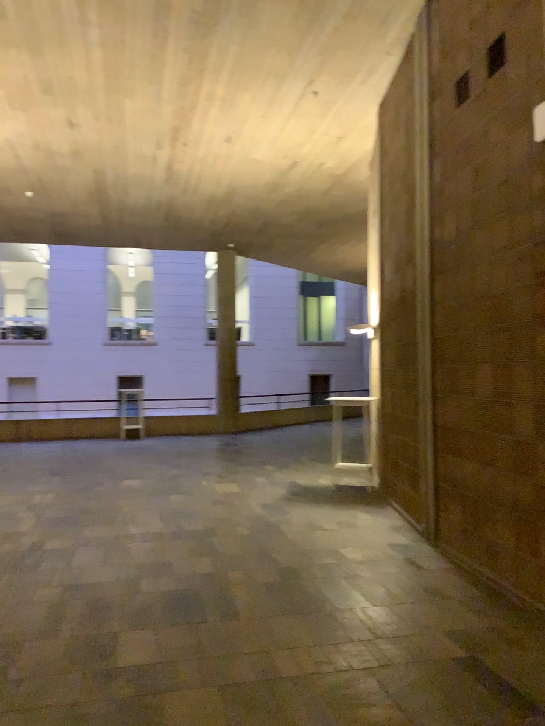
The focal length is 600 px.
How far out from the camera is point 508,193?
4.09m

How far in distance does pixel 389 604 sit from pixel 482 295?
2199mm

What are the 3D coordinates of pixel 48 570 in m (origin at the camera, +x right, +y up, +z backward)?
(-1.66, -1.60, -4.49)

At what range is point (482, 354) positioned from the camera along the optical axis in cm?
430

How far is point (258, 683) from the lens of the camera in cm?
287

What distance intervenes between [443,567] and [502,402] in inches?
53.8

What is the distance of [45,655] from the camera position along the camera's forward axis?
3182mm

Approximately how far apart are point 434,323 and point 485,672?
2.63 m

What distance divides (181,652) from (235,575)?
1.19 m

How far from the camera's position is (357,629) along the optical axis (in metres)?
3.45

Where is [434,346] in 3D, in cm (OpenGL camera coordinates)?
(131, 7, -487)

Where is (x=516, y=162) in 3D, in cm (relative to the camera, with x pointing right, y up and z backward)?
(163, 129, -402)

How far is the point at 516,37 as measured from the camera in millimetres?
3932

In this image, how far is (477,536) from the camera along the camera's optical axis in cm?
432

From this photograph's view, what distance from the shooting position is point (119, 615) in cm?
366

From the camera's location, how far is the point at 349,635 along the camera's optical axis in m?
3.38
